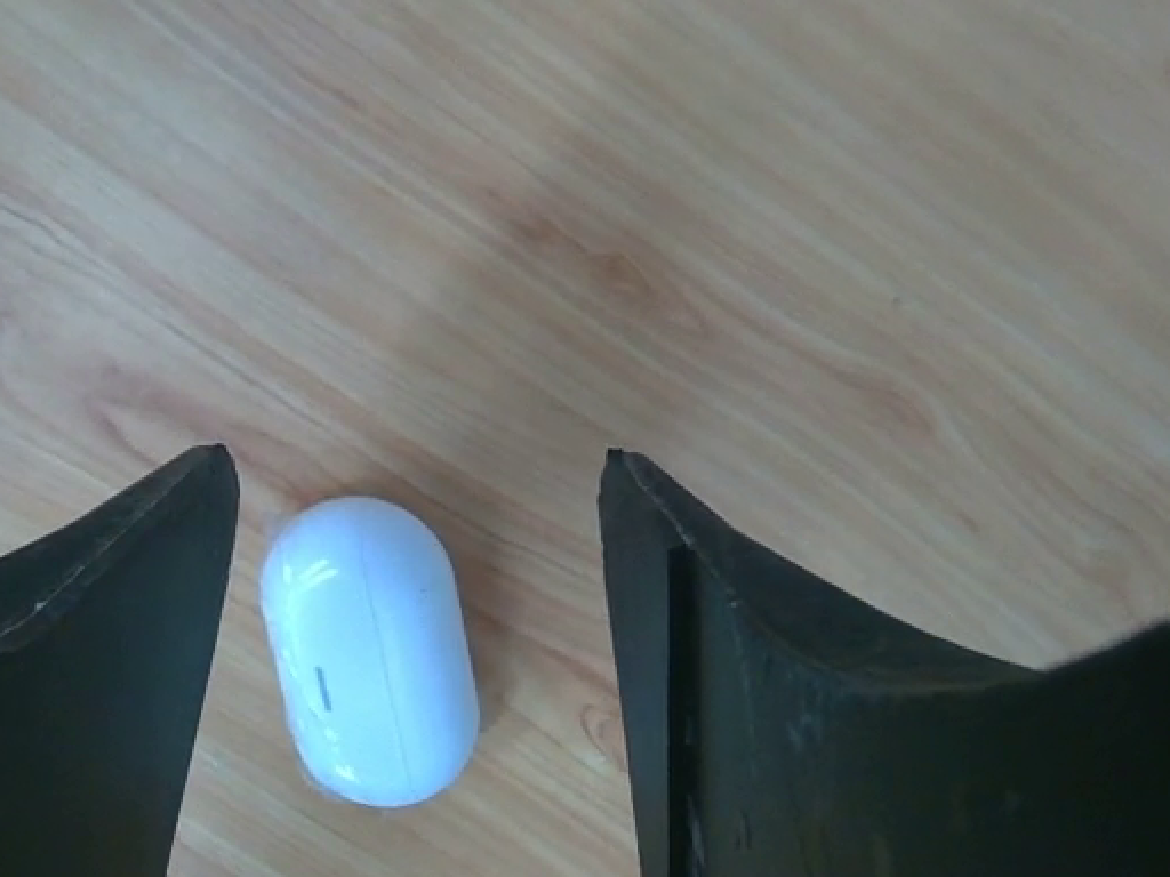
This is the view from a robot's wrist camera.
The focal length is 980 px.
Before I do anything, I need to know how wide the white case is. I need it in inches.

roughly 1.5 in

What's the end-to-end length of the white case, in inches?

2.5 in end to end.

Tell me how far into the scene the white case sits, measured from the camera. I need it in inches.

Roughly 7.5 in from the viewpoint.

